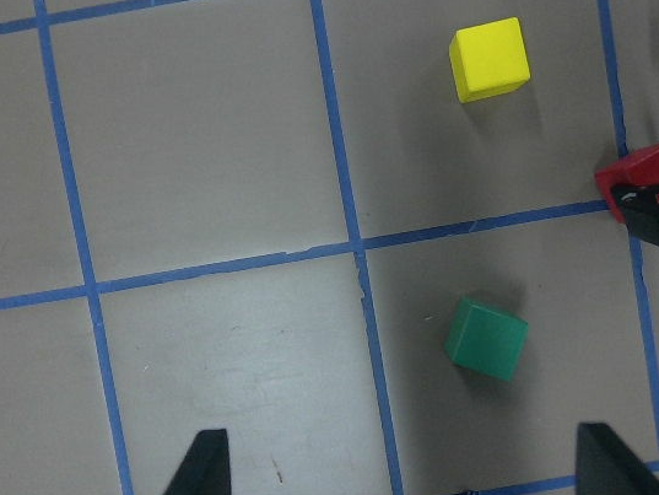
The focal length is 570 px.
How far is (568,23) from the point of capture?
0.477 metres

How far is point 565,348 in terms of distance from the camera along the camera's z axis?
0.496 meters

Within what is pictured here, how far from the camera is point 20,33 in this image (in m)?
0.504

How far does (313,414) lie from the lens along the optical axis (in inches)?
20.17

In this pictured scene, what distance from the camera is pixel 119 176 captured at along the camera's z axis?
50.8 cm

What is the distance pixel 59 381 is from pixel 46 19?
32.0 cm

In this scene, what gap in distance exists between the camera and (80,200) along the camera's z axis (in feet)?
1.677

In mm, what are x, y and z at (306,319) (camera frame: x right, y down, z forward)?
(-20, 64, 507)

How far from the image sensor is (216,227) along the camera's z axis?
1.659 feet

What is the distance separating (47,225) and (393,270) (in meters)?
0.309

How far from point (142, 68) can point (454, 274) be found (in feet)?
1.071

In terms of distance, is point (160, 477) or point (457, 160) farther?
point (160, 477)

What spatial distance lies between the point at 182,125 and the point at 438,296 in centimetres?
27.0

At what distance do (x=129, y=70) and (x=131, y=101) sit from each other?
0.027m

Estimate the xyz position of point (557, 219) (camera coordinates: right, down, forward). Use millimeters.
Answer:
(199, -25, 489)

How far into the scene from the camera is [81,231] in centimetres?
51.3

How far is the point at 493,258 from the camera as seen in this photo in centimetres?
49.4

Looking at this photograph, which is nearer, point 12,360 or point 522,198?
point 522,198

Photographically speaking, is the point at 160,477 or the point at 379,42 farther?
the point at 160,477

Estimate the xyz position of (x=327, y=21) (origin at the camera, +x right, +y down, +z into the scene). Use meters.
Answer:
(-0.002, -0.195, 0.488)

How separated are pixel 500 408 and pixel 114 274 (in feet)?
1.186
